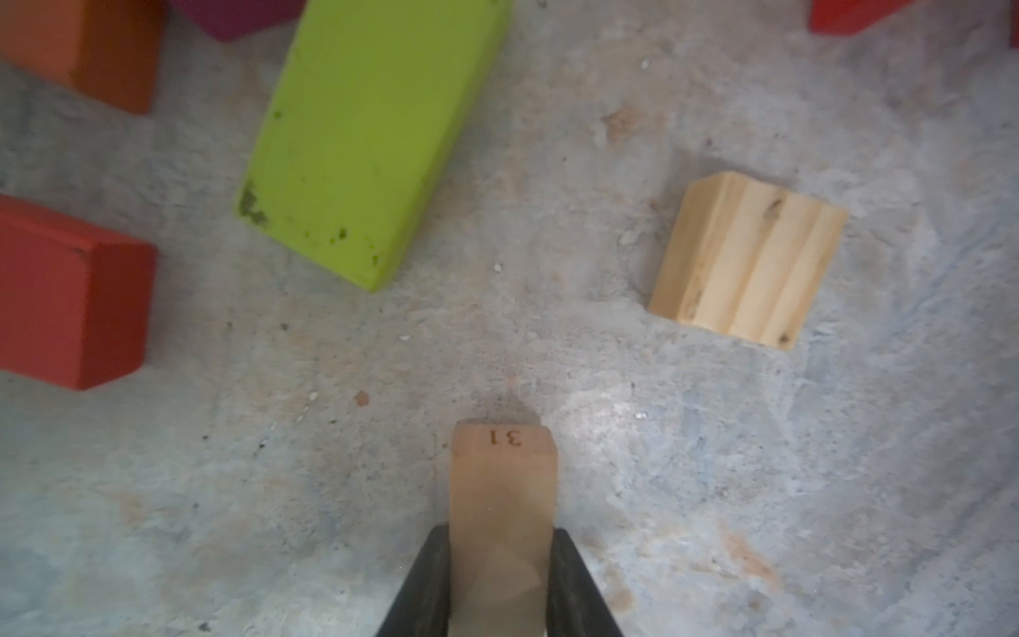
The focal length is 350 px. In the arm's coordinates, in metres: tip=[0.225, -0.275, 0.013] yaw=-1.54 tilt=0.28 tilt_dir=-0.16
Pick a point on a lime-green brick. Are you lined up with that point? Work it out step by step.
Lime-green brick: at (364, 138)
Going straight down, the gripper lands at: (487, 545)
Error right in the image ≈ -0.024 m
Error up in the image ≈ 0.089 m
Image right, in the arm's axes = (cos(yaw), sin(yaw)) = (cos(-1.54), sin(-1.54)) = (0.031, -1.000)
Image up, in the arm's axes = (-sin(yaw), cos(yaw)) = (1.000, 0.031)
Move = error right × image right + error up × image up = -0.024 × (0.031, -1.000) + 0.089 × (1.000, 0.031) = (0.088, 0.027) m
Target = tip + move = (0.225, -0.275) + (0.088, 0.027) = (0.313, -0.248) m
Distance to move = √(0.088² + 0.027²) = 0.092 m
Lined up (within 0.02 m)? 0.092 ≥ 0.02, so no
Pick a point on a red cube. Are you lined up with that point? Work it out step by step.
Red cube: at (72, 292)
Going straight down, the gripper lands at: (487, 545)
Error right in the image ≈ -0.081 m
Error up in the image ≈ 0.063 m
Image right, in the arm's axes = (cos(yaw), sin(yaw)) = (cos(-1.54), sin(-1.54)) = (0.031, -1.000)
Image up, in the arm's axes = (-sin(yaw), cos(yaw)) = (1.000, 0.031)
Move = error right × image right + error up × image up = -0.081 × (0.031, -1.000) + 0.063 × (1.000, 0.031) = (0.060, 0.083) m
Target = tip + move = (0.225, -0.275) + (0.060, 0.083) = (0.285, -0.192) m
Distance to move = √(0.060² + 0.083²) = 0.102 m
Lined up (within 0.02 m)? 0.102 ≥ 0.02, so no
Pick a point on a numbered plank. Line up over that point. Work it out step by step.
Numbered plank: at (502, 479)
Going straight down, the gripper lands at: (487, 545)
Error right in the image ≈ 0.003 m
Error up in the image ≈ 0.023 m
Image right, in the arm's axes = (cos(yaw), sin(yaw)) = (cos(-1.54), sin(-1.54)) = (0.031, -1.000)
Image up, in the arm's axes = (-sin(yaw), cos(yaw)) = (1.000, 0.031)
Move = error right × image right + error up × image up = 0.003 × (0.031, -1.000) + 0.023 × (1.000, 0.031) = (0.023, -0.002) m
Target = tip + move = (0.225, -0.275) + (0.023, -0.002) = (0.248, -0.277) m
Distance to move = √(0.023² + (-0.002)²) = 0.023 m
Lined up to begin with (within 0.02 m)? 0.023 ≥ 0.02, so no
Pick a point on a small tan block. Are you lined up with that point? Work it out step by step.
Small tan block: at (747, 259)
Going straight down, the gripper lands at: (487, 545)
Error right in the image ≈ 0.054 m
Error up in the image ≈ 0.069 m
Image right, in the arm's axes = (cos(yaw), sin(yaw)) = (cos(-1.54), sin(-1.54)) = (0.031, -1.000)
Image up, in the arm's axes = (-sin(yaw), cos(yaw)) = (1.000, 0.031)
Move = error right × image right + error up × image up = 0.054 × (0.031, -1.000) + 0.069 × (1.000, 0.031) = (0.071, -0.052) m
Target = tip + move = (0.225, -0.275) + (0.071, -0.052) = (0.296, -0.327) m
Distance to move = √(0.071² + (-0.052)²) = 0.088 m
Lined up (within 0.02 m)? 0.088 ≥ 0.02, so no
